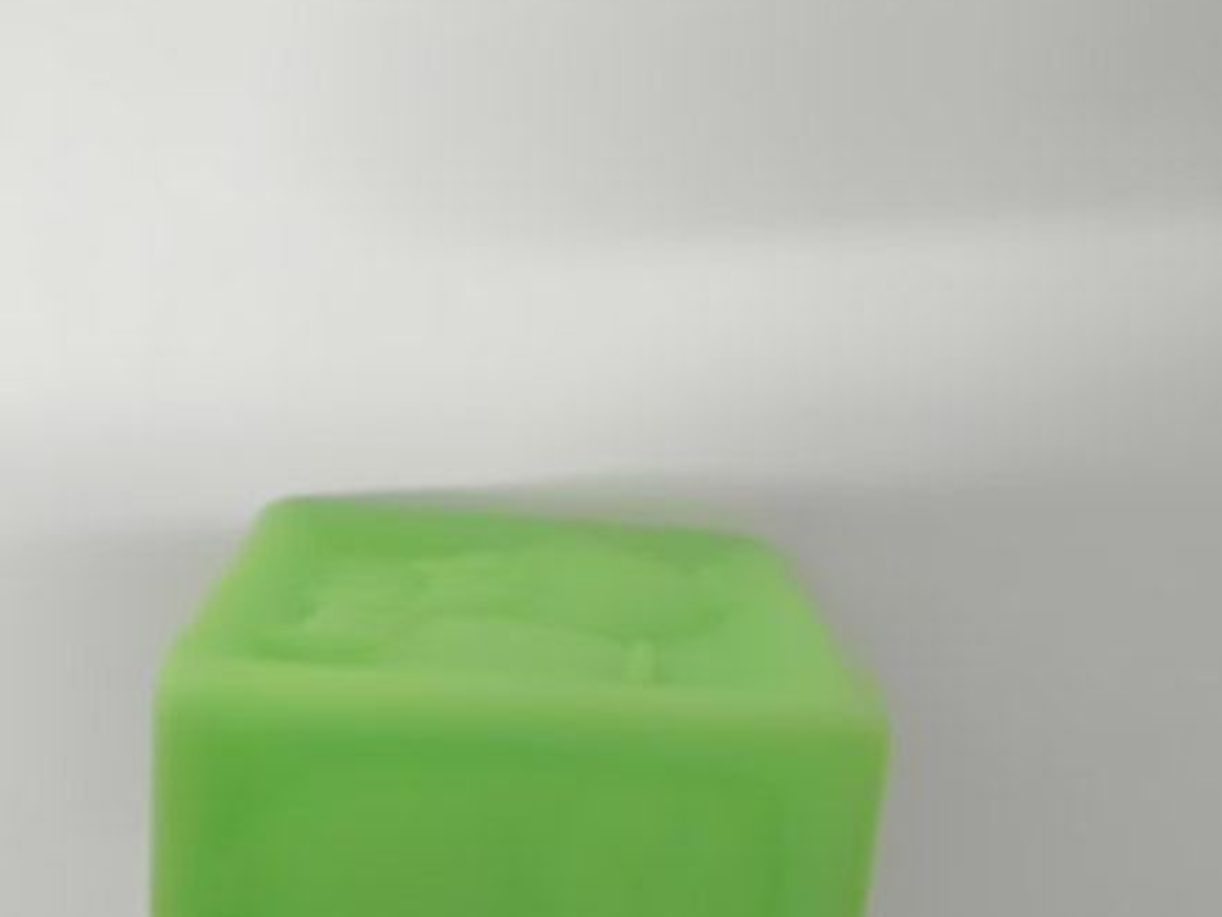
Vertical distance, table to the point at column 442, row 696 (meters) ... 0.05
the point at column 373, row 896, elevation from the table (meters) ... 0.05
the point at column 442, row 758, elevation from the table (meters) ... 0.05
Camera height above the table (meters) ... 0.14
